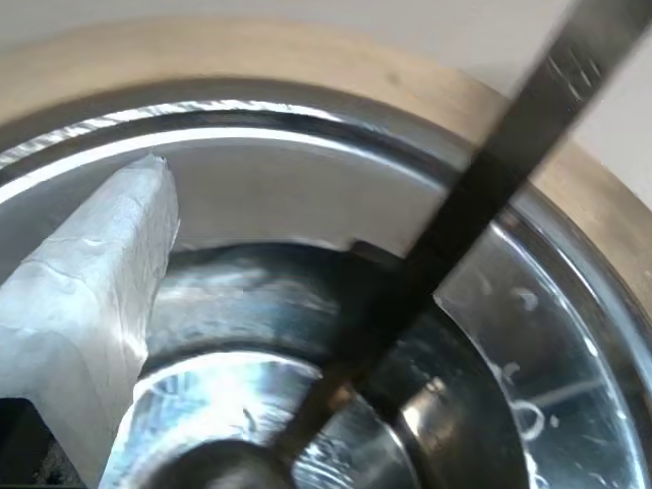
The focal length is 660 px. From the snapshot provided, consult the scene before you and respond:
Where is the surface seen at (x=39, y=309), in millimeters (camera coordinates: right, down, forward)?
(-38, 8, 90)

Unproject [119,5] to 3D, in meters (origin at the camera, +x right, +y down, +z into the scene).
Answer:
(-0.077, -0.090, 0.251)

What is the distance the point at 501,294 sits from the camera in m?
0.214

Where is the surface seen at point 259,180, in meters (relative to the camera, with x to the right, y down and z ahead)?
(-0.022, -0.022, 0.223)

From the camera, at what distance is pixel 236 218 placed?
0.215m

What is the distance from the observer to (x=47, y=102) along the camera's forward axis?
8.59 inches

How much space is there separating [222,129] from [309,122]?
1.19 inches

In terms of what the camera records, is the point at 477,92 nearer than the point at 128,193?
No

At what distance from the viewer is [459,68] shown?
0.264 meters

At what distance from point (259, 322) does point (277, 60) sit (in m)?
0.099

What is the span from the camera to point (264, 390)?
19.0cm

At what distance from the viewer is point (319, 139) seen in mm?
232

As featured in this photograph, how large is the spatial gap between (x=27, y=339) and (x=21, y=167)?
0.459 ft

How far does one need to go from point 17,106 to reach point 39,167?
23 millimetres

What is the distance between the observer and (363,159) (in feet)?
0.756

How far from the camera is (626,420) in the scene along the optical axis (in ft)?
0.645

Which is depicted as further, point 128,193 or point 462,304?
point 462,304

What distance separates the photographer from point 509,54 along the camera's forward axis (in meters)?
0.271

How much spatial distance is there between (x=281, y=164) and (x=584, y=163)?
112 mm

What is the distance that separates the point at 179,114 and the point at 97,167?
32 mm

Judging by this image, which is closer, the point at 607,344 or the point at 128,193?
the point at 128,193
